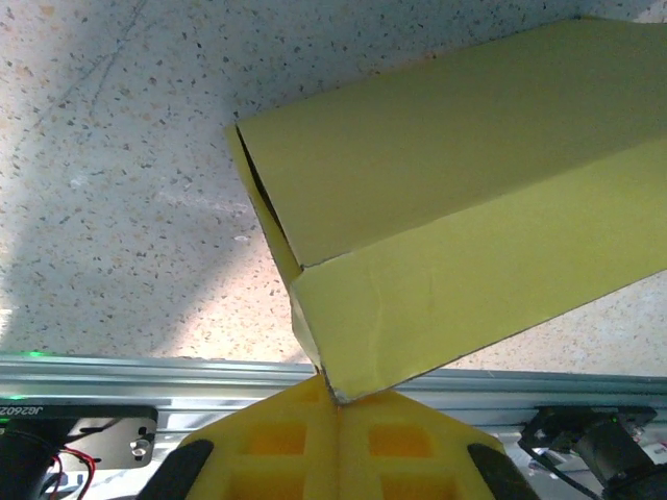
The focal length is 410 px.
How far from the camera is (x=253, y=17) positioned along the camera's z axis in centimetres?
18.7

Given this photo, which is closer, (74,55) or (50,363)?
(74,55)

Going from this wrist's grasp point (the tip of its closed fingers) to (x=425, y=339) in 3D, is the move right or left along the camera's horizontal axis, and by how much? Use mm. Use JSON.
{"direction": "right", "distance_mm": 18}

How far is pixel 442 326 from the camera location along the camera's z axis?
83mm

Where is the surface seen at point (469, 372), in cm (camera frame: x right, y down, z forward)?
(13.1, 11.8, 38.9)

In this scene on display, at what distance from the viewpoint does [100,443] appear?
1.051ft

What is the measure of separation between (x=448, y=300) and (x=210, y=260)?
198mm

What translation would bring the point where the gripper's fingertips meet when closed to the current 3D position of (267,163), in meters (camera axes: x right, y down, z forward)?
(-0.022, -0.062, 0.037)

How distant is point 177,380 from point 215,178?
168 mm

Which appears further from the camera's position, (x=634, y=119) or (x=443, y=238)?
(x=634, y=119)

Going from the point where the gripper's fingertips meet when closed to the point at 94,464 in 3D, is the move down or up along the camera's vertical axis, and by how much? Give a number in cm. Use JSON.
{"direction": "down", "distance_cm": 14.2}

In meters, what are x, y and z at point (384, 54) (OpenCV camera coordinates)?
(0.026, -0.101, 0.209)

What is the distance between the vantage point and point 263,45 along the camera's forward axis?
0.19 metres

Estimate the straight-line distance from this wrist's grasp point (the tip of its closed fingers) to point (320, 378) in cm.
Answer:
1.1

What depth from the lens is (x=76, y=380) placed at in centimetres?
28.6

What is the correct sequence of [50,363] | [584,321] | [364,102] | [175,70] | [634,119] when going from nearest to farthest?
1. [634,119]
2. [364,102]
3. [175,70]
4. [50,363]
5. [584,321]

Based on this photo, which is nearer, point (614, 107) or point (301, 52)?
point (614, 107)

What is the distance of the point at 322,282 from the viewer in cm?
7.8

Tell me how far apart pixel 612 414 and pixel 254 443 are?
1.914ft

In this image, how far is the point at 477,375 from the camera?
39.6 centimetres

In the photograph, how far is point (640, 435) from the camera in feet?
1.81

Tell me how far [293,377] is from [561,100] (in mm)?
279

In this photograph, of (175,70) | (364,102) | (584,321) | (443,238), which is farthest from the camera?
(584,321)

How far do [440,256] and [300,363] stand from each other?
264 millimetres

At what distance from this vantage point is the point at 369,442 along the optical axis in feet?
0.20

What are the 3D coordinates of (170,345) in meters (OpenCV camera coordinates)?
(-0.115, 0.068, 0.285)

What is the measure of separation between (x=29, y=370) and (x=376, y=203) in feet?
0.97
